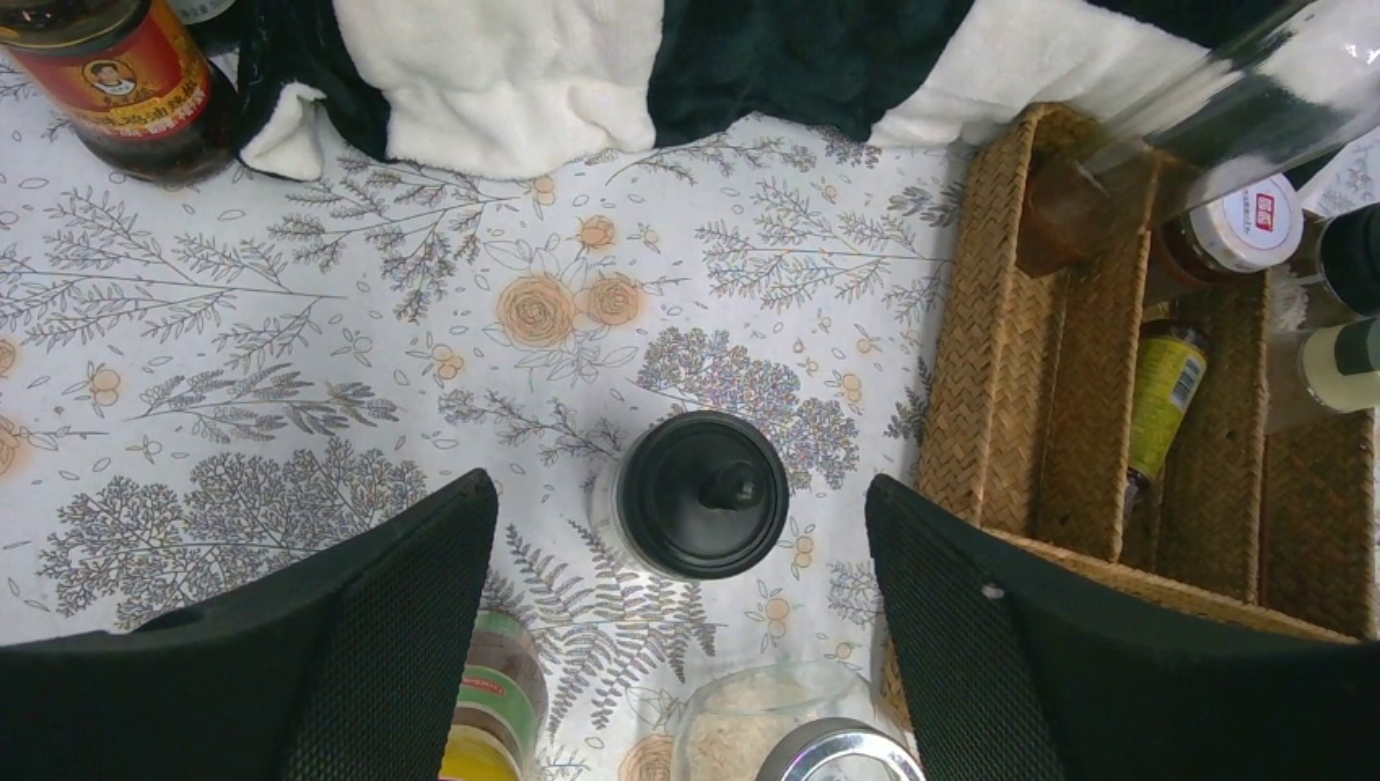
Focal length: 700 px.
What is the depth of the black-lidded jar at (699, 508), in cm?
25.4
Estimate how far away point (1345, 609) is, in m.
0.38
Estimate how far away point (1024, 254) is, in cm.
43.1
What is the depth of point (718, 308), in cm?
38.7
